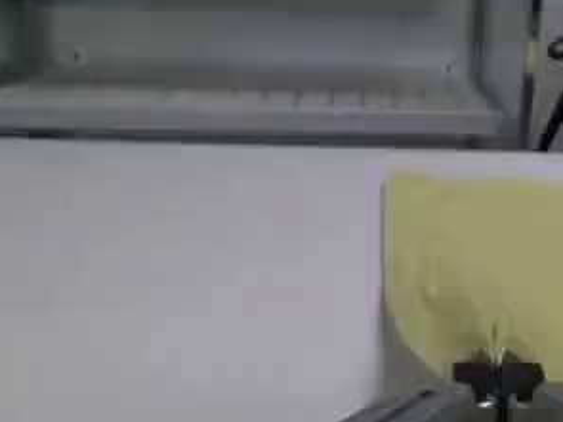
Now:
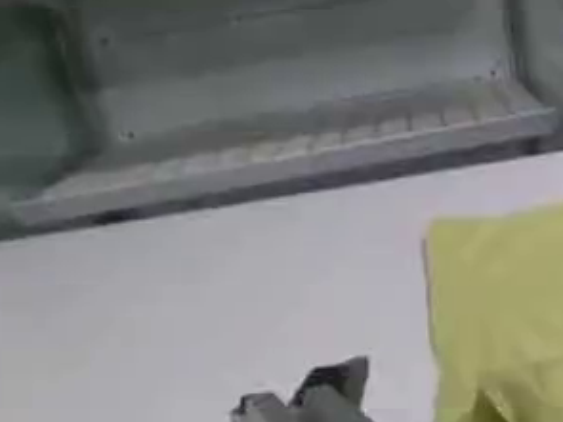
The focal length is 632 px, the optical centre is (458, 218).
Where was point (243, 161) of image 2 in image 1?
[193, 105]
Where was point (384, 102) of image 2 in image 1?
[340, 75]
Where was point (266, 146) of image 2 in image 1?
[217, 94]
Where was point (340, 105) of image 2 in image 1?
[296, 70]
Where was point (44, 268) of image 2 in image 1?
out of view
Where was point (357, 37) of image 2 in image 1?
[325, 7]
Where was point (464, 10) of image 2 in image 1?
[432, 4]
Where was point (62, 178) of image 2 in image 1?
out of view
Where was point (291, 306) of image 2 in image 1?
[238, 239]
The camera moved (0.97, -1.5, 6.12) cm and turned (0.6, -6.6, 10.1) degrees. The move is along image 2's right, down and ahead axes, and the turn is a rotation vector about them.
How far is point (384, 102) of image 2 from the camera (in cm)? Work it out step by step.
Match in image 1: (340, 75)
Lens distortion: small
Corrected for the turn = (340, 75) rotated by (-0.6, 6.6, -10.1) degrees = (392, 100)
Shift in x = 392 - 384 = 8 px, too small to triangulate
Depth by eye ≈ 130.4 cm
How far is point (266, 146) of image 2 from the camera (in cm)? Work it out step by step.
Match in image 1: (217, 94)
Lens distortion: small
Corrected for the turn = (217, 94) rotated by (-0.6, 6.6, -10.1) degrees = (281, 142)
Shift in x = 281 - 266 = 15 px
Pixels from centre = 281 - 458 = -177 px
Depth = (focal length × move right - pixels from centre × move ahead) / shift = (632 × 0.97 - (-177) × 6.12) / 15 = (613.04 - (-1083.24)) / 15 = 1696.28 / 15 = 113.1 cm
